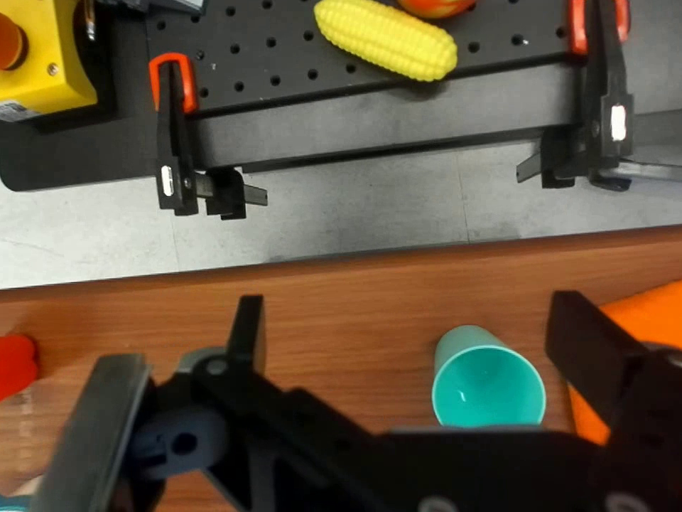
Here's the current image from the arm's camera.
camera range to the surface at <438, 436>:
96 millimetres
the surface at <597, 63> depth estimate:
325 millimetres
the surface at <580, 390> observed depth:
147 millimetres
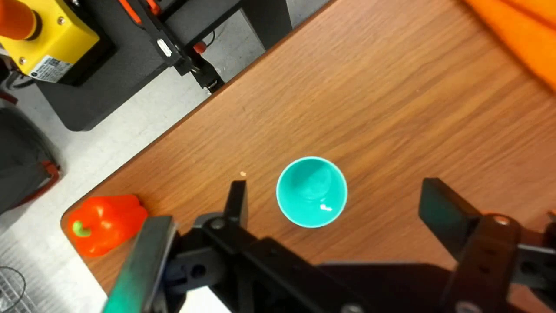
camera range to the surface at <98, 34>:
335 millimetres
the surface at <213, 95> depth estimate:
300 millimetres
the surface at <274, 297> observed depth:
83 millimetres
